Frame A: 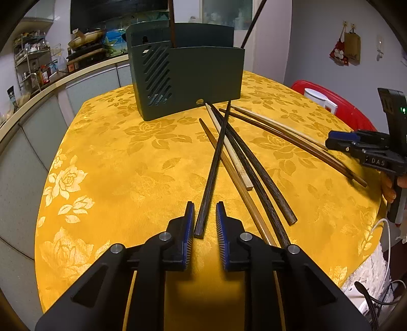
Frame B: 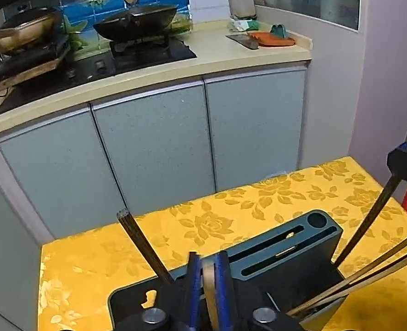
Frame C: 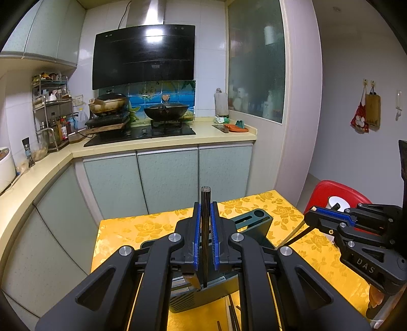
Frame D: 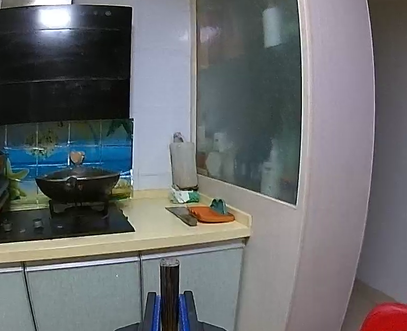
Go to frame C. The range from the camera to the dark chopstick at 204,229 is 112 mm.
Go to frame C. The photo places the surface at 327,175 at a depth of 1684 mm.
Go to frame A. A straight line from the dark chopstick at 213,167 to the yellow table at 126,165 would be 101 mm long.
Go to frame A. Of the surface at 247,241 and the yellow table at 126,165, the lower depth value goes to the surface at 247,241.
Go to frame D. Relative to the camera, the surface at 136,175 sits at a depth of 1486 mm.
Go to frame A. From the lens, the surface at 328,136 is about 190 mm away.
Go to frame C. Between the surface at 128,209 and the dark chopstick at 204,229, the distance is 1044 mm.
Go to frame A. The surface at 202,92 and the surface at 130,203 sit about 221 mm from each other.
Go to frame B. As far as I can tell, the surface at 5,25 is 733 mm from the camera.
